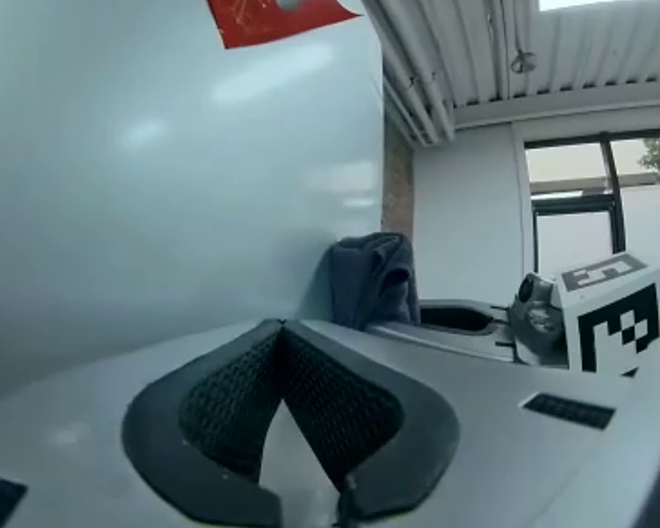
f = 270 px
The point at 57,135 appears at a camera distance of 5.2 centimeters.
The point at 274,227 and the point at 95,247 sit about 9.3 centimeters from each other.
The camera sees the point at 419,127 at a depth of 239.6 centimeters.
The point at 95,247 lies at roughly 7.1 centimeters from the camera.
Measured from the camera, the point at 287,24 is 12.3 centimeters away.
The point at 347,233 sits 23.7 centimeters from the camera.
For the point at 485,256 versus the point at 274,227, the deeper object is the point at 485,256.
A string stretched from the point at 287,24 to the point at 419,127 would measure 268.9 centimeters.
